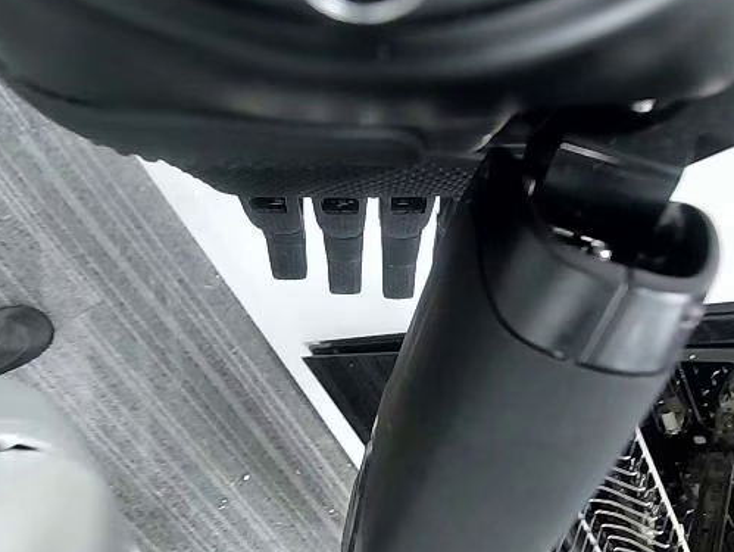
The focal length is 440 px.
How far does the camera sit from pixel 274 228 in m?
0.122

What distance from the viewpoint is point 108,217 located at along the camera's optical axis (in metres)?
0.610

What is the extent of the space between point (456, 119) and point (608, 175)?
22mm

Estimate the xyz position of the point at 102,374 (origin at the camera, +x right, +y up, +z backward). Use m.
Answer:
(-0.339, -0.126, -0.591)

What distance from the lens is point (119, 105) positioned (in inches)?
2.49

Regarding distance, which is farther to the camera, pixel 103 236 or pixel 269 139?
pixel 103 236

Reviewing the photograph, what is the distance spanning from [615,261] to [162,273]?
0.668m

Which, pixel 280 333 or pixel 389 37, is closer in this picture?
pixel 389 37

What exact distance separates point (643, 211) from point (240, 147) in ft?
0.197

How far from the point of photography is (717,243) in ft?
0.190

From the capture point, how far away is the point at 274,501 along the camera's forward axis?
0.717m

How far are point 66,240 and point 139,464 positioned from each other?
0.305 meters

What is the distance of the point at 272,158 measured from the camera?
7.4 centimetres

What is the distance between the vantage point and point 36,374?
21.79 inches

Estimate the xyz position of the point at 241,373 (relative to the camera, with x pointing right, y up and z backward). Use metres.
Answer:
(-0.194, -0.151, -0.704)

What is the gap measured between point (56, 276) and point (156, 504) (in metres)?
0.325

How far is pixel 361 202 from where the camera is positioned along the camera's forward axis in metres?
0.106

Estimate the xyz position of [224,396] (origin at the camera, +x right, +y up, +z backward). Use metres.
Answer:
(-0.214, -0.181, -0.682)

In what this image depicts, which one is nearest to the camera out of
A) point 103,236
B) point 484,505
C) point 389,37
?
point 389,37

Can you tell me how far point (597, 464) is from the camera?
0.230 feet

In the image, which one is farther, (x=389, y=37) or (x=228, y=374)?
(x=228, y=374)

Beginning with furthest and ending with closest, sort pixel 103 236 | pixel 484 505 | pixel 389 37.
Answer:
1. pixel 103 236
2. pixel 484 505
3. pixel 389 37
